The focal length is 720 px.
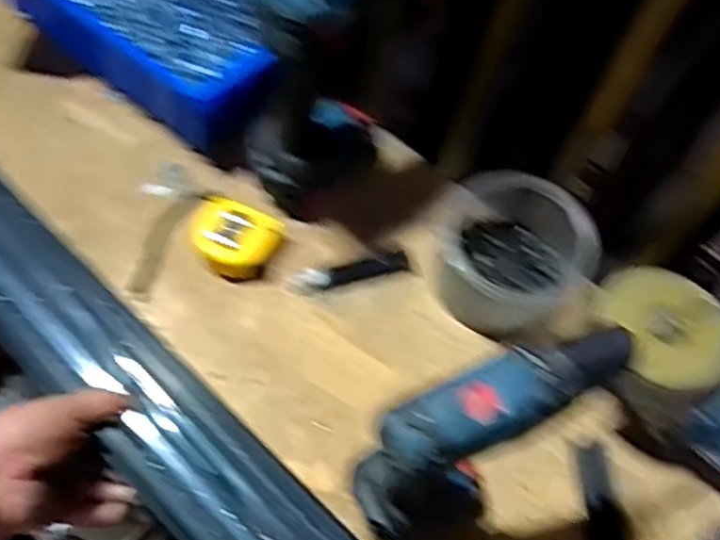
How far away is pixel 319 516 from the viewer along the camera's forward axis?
523mm

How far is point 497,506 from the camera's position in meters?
0.56

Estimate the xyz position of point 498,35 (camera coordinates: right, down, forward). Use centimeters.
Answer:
(14.5, -24.8, 83.1)

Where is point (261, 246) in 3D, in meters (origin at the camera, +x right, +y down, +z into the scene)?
(-0.086, -0.019, 0.629)

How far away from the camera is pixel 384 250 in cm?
66.2

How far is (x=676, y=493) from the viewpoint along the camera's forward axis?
22.92 inches

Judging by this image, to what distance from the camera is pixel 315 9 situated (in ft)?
1.64

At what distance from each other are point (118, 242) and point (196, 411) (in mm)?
186

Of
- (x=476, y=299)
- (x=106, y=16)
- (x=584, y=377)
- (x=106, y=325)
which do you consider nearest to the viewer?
(x=584, y=377)

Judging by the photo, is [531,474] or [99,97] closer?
[531,474]

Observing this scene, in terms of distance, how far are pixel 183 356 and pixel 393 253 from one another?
8.05 inches

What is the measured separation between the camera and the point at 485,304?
0.62 meters

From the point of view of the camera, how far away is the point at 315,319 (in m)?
0.62

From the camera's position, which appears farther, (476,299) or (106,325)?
(476,299)

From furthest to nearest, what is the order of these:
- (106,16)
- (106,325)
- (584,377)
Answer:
(106,16) > (106,325) > (584,377)

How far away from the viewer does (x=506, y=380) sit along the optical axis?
0.39m

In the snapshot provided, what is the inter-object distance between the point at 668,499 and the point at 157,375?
0.41 metres

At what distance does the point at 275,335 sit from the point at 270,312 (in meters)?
0.02

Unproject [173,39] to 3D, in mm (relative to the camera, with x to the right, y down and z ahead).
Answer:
(-176, -214, 694)

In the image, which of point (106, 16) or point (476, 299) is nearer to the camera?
point (476, 299)

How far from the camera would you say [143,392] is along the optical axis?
0.52 metres

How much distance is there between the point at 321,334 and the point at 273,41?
232 millimetres

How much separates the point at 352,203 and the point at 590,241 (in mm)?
218
